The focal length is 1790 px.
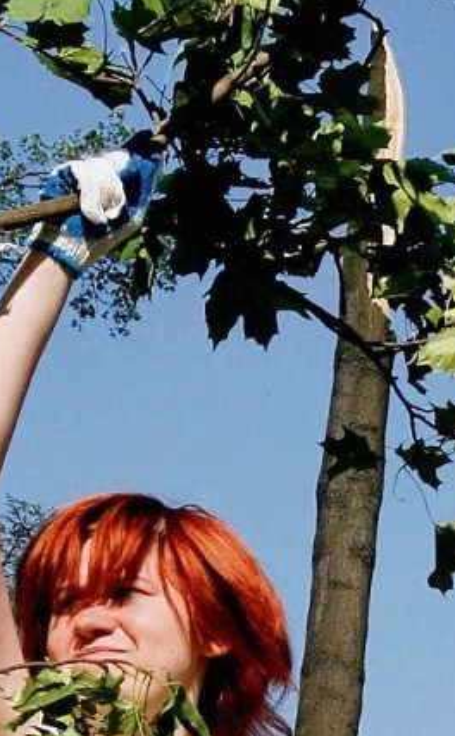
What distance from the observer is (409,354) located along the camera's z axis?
2.69 meters

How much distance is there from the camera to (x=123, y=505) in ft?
8.74

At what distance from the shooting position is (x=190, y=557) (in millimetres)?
2622

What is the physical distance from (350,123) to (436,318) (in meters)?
0.35

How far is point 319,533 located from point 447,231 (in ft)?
6.52

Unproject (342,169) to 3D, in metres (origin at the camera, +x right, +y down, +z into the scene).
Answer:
(0.15, -0.26, 2.41)

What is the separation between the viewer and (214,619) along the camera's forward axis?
266 centimetres

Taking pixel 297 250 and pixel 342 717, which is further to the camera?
pixel 342 717

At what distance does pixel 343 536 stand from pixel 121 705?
2.78 metres

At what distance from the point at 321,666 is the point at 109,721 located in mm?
2519

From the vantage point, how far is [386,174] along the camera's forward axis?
2.53 m

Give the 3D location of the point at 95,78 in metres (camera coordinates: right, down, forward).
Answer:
(-0.16, -0.35, 2.24)

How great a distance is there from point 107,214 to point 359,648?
2.14 meters

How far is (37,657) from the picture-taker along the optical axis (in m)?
2.52

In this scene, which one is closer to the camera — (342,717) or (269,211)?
(269,211)

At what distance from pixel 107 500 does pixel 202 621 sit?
0.23 meters

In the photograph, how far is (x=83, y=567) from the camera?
8.44 ft

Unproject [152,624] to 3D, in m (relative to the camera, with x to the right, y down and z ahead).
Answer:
(-0.11, 0.37, 2.58)

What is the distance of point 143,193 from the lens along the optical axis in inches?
91.2

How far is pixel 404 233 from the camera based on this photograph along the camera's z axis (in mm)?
2571
